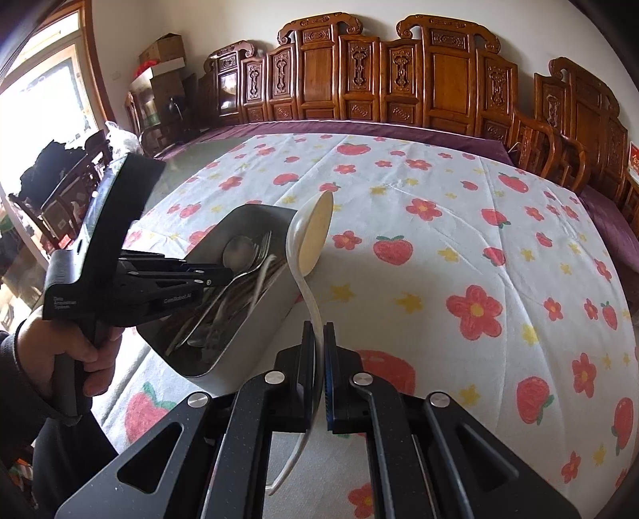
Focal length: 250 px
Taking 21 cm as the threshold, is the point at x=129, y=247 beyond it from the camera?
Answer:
yes
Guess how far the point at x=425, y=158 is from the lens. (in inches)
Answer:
Maybe 18.5 in.
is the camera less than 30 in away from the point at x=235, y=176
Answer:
yes
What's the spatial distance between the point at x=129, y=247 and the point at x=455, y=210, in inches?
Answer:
Somewhere around 23.4 in.
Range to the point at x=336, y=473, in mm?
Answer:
Roughly 141 mm from the viewpoint.
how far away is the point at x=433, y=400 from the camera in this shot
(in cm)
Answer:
Estimated at 6.5 cm.
